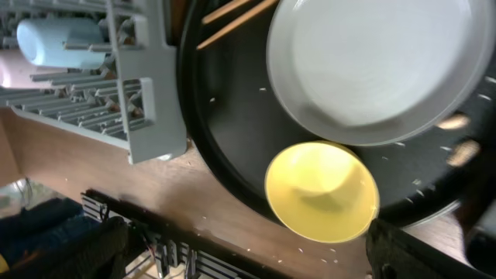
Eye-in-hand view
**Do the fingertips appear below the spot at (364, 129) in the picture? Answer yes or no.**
yes

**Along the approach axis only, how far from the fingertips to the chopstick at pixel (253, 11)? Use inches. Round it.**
10 in

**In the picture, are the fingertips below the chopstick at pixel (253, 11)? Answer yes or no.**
yes

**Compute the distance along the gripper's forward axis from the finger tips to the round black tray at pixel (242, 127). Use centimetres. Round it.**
25 cm

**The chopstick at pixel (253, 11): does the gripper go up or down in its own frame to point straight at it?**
up

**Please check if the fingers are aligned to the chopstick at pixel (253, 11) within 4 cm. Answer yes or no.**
no

